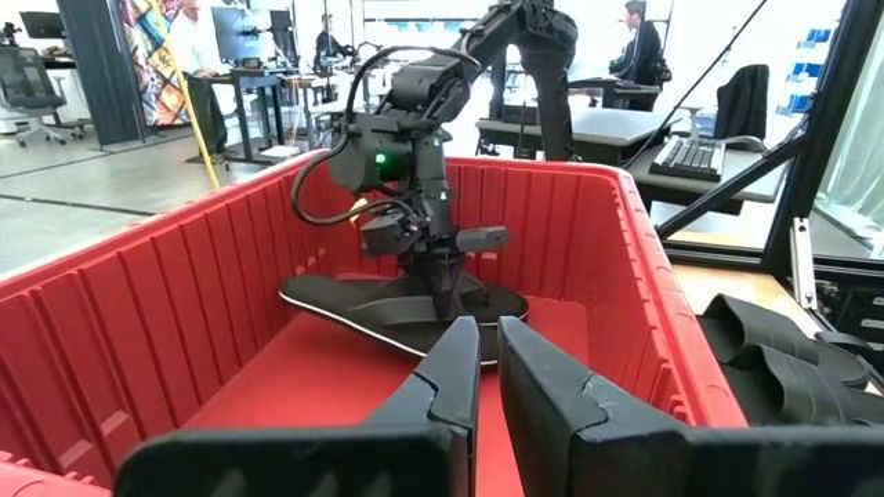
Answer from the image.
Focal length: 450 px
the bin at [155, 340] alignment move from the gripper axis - left 27 cm; down 15 cm
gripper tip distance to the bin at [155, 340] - 39 cm
